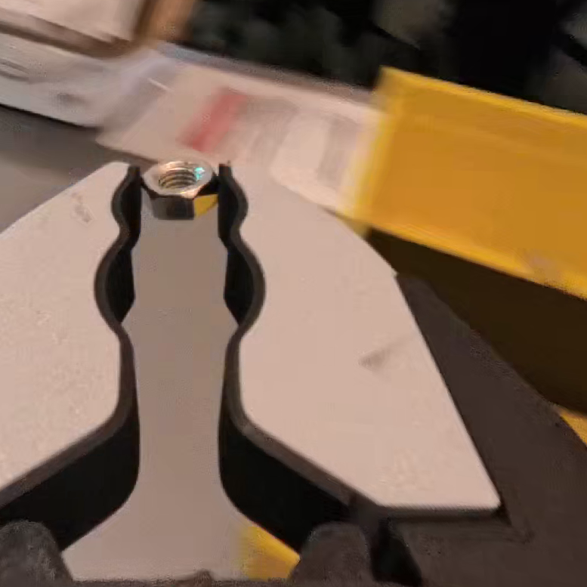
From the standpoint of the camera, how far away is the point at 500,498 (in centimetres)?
7.3

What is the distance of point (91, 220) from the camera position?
0.330 feet

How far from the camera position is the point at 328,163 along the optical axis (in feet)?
1.614

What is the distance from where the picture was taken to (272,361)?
0.083 metres

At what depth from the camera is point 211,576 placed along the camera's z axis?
0.260 metres

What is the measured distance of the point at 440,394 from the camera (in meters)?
0.083

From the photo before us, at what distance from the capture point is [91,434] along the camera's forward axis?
70 mm
